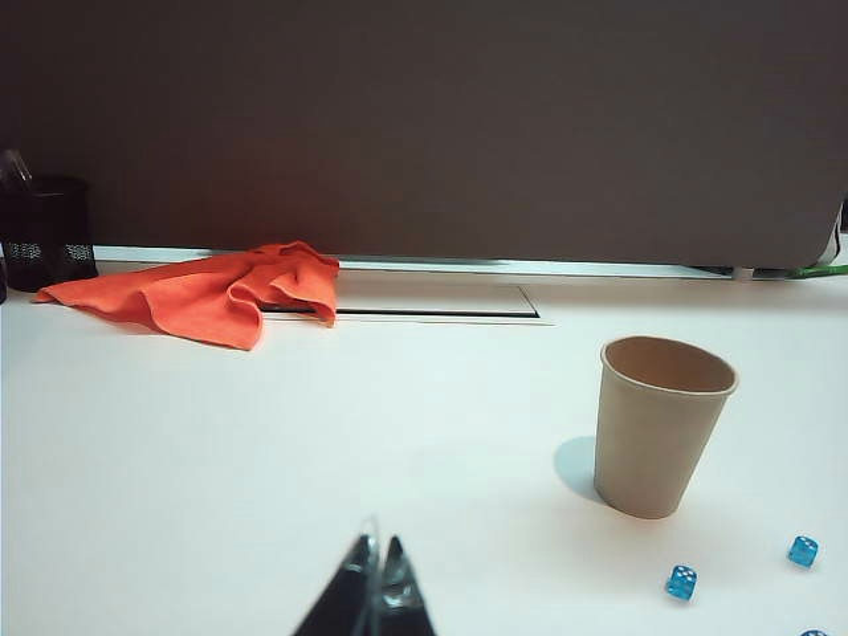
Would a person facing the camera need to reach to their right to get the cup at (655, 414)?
no
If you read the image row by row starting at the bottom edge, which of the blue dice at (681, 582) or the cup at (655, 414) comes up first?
the blue dice
